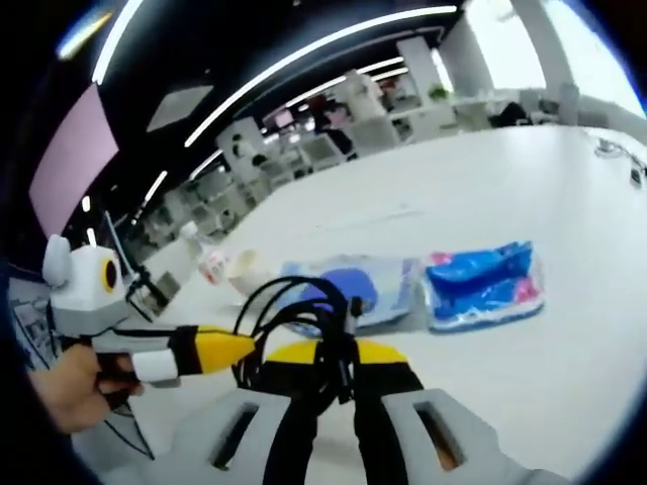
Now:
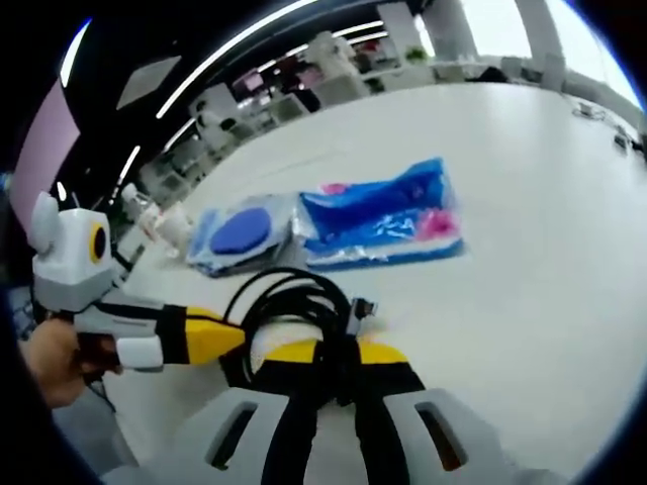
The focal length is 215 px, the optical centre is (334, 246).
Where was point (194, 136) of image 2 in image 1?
[220, 168]
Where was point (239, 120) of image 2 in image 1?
[270, 157]
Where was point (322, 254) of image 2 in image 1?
[447, 320]
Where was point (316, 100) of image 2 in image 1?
[348, 141]
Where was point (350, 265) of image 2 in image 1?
[468, 327]
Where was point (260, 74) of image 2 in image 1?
[289, 110]
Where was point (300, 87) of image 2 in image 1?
[331, 127]
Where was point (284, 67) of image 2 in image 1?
[312, 104]
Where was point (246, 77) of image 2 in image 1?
[276, 113]
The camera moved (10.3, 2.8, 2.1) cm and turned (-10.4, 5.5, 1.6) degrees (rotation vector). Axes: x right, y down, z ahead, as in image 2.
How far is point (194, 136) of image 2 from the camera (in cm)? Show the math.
Same point in image 1: (220, 168)
Lens distortion: too large to triangulate
Depth by eye: about 371.1 cm
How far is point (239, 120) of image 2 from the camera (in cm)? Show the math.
Same point in image 1: (270, 157)
Lens distortion: too large to triangulate
Depth by eye: about 238.1 cm
